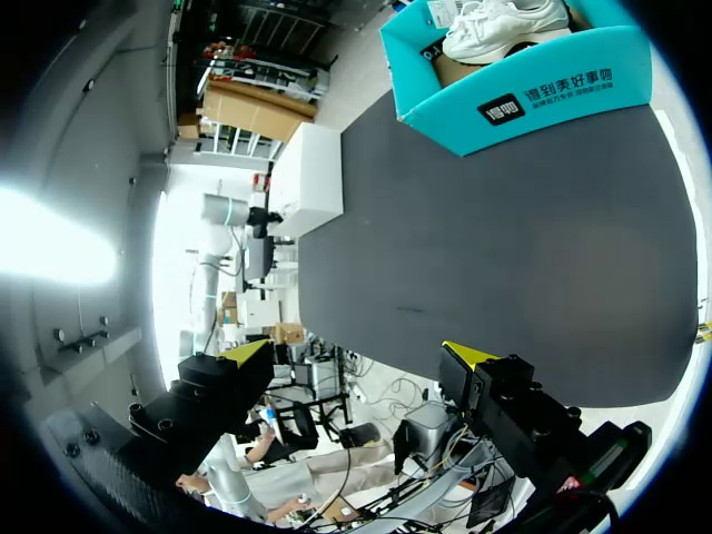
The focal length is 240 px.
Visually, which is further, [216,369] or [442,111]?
[442,111]

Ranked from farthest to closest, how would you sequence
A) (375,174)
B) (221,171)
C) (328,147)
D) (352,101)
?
1. (221,171)
2. (352,101)
3. (328,147)
4. (375,174)

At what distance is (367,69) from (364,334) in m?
2.58

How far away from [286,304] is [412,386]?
278.8 centimetres

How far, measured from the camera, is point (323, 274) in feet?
2.62

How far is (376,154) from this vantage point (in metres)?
0.56

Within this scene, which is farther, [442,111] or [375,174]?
[375,174]

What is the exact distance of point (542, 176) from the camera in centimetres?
24.4

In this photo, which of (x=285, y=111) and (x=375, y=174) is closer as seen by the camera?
(x=375, y=174)

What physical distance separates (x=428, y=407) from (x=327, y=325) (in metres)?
0.81

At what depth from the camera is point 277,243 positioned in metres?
1.84

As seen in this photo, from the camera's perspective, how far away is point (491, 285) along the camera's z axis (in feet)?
1.06

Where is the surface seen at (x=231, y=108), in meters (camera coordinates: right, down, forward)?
(-1.838, -2.251, 2.535)

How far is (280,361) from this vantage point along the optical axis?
2.41 m

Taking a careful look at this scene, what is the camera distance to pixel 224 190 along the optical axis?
4.21 m

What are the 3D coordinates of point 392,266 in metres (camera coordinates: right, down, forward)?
(0.075, 0.009, 0.516)

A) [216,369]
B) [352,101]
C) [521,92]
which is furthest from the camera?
[352,101]

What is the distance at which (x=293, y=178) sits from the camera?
67.2 centimetres

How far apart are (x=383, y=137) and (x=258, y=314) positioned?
382.9cm

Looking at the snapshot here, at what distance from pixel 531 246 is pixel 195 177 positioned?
5405 mm

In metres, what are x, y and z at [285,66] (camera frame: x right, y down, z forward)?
(-1.037, -2.810, 2.378)

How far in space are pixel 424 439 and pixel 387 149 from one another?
1229mm

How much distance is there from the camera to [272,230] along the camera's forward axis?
869mm
